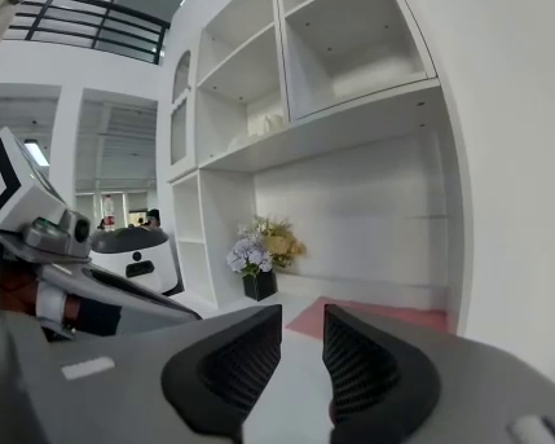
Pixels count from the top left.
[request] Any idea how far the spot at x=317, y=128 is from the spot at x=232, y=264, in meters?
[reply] about 0.468 meters
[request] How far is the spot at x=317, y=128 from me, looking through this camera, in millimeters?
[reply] about 392 millimeters
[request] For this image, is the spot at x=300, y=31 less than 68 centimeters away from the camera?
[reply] yep
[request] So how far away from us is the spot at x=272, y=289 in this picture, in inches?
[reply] about 29.7 inches
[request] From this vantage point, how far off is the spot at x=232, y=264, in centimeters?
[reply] about 62.0 centimeters
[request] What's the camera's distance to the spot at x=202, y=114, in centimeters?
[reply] about 65.1 centimeters
